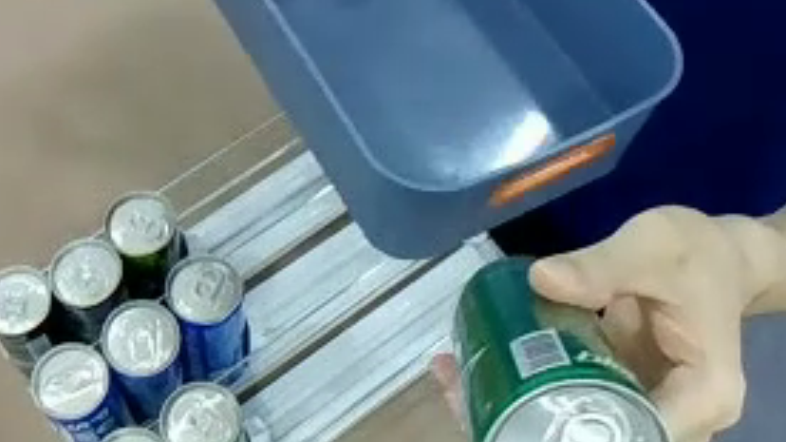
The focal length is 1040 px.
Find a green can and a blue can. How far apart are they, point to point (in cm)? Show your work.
Green can: pixel (200, 417), depth ≈ 66.9 cm
Blue can: pixel (75, 394), depth ≈ 66.7 cm
Difference in the image plane ≈ 8.7 cm
Depth difference = 66.9 - 66.7 = 0.2 cm
Distance = sqrt(difference in the image plane^2 + depth difference^2) = sqrt(8.7^2 + 0.2^2) = 8.7 cm
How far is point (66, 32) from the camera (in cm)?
97.0
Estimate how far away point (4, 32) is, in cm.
97.2
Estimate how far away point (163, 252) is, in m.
0.76
